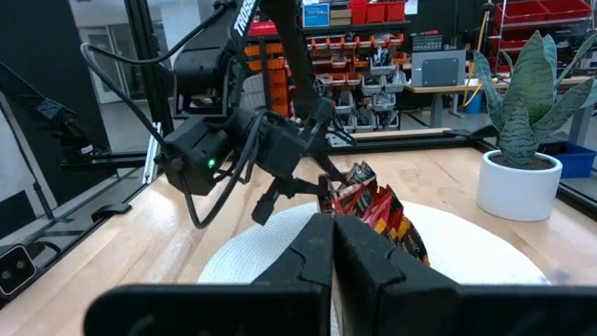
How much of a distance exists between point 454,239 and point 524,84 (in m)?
0.217

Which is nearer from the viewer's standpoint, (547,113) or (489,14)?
(547,113)

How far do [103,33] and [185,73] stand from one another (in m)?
4.445

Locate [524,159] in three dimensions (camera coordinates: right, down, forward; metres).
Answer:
(0.310, -0.011, 0.420)

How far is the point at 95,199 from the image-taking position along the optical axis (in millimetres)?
3151

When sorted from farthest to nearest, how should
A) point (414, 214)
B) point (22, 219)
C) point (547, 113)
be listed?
point (22, 219) → point (414, 214) → point (547, 113)

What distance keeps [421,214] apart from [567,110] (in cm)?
22.1

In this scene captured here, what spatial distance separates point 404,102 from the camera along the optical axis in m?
2.780

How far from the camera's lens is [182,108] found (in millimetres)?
370

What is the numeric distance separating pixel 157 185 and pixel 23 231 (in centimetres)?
256.1

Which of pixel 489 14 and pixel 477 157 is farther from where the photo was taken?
pixel 489 14

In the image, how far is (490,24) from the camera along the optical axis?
10.992ft

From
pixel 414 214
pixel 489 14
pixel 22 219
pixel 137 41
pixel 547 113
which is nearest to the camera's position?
pixel 547 113

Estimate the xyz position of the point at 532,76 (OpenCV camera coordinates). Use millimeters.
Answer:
(292, -114, 382)

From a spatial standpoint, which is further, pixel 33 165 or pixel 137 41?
pixel 33 165

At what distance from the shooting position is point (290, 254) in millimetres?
72

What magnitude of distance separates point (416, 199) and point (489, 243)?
5.44 inches

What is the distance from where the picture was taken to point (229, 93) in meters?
0.349

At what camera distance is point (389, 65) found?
2609 mm

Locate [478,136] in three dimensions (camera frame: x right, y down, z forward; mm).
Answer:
(408, -73, 700)

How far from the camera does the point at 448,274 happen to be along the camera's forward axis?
0.335 metres

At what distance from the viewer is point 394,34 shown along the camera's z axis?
2.595 m
